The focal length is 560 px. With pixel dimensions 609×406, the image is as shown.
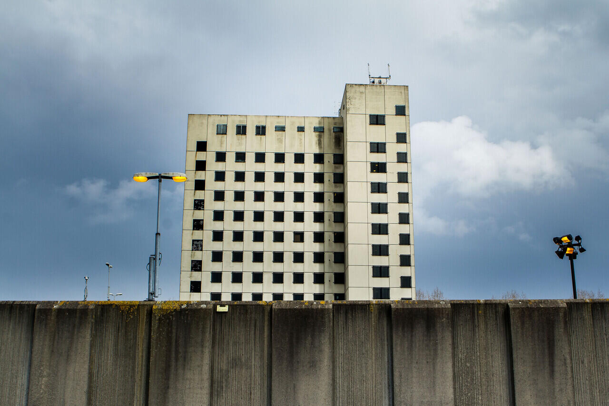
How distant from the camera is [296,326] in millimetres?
8453

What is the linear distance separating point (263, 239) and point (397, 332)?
236 feet

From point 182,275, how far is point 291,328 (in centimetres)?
7204

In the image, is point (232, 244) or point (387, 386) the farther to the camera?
point (232, 244)

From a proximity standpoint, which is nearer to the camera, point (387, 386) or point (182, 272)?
point (387, 386)

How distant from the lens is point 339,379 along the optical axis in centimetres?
843

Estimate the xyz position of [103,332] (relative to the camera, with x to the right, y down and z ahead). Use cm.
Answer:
(-304, 196, 855)

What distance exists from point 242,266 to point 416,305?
234 ft

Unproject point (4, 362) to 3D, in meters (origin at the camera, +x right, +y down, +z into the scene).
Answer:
(-4.55, 2.43, 8.57)

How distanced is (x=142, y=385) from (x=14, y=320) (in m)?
2.22

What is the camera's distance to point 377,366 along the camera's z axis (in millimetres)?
8461

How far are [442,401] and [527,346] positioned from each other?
1.58 metres

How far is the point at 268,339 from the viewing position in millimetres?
8484

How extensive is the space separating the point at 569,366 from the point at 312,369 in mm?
3991

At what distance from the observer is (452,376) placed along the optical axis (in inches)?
336

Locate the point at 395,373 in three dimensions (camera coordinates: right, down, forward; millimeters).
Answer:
(1354, 2545, 8422)

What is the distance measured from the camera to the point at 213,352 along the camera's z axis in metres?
8.48

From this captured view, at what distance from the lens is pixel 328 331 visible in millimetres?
8492

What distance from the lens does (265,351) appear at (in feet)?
27.8

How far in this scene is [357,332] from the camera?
335 inches
